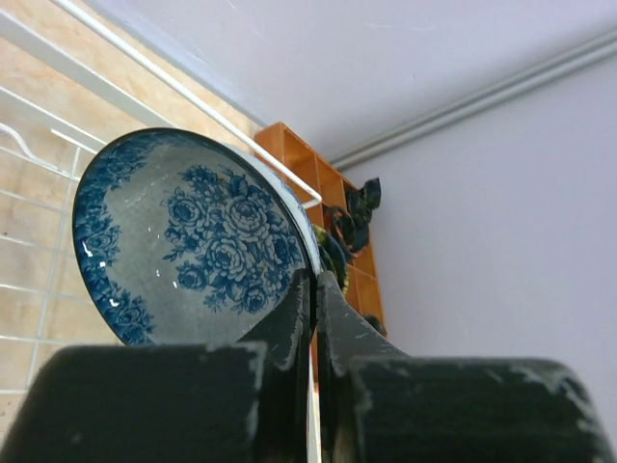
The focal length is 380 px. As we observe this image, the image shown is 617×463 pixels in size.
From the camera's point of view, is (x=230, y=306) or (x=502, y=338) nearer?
(x=230, y=306)

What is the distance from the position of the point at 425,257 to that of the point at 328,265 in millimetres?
235

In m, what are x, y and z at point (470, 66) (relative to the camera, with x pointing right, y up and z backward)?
(0.241, 0.254, -0.571)

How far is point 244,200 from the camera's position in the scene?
172mm

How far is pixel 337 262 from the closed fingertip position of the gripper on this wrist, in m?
0.327

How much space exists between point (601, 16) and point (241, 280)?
640mm

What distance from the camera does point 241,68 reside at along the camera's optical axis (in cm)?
50.5

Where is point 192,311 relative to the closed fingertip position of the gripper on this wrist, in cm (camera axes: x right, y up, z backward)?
(-6.2, -2.0, -3.9)

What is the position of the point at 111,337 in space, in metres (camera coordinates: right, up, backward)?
(-0.153, -0.079, -0.282)

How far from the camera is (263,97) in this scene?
1.848 feet

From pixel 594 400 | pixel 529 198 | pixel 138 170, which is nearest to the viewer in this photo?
pixel 138 170

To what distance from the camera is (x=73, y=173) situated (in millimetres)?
293

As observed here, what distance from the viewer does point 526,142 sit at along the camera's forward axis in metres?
0.594

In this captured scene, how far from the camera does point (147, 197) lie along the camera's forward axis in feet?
0.584

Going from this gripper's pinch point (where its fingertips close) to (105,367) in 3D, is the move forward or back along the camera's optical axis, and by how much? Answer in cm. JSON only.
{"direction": "back", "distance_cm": 11.6}

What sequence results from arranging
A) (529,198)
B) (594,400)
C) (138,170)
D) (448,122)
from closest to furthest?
1. (138,170)
2. (594,400)
3. (529,198)
4. (448,122)

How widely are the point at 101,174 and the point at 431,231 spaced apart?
56.2 centimetres

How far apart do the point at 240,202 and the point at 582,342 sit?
538 millimetres

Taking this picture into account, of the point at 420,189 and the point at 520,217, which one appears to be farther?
the point at 420,189

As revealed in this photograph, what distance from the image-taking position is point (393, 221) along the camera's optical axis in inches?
26.83

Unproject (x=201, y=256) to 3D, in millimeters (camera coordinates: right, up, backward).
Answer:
(-56, -12, -188)

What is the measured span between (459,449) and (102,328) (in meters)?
0.306

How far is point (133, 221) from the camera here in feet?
0.593

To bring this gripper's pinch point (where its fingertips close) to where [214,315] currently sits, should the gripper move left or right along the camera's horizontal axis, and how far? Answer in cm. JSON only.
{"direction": "left", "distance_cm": 5.0}

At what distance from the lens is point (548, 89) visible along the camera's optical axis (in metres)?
0.595

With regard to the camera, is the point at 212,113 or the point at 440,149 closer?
the point at 212,113

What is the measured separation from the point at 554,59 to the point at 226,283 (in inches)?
25.19
